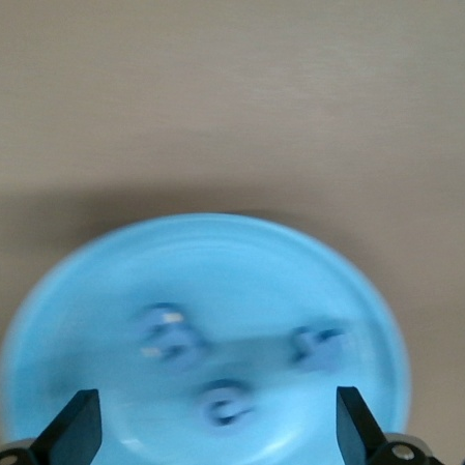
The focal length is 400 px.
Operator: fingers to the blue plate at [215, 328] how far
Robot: 0.049 m
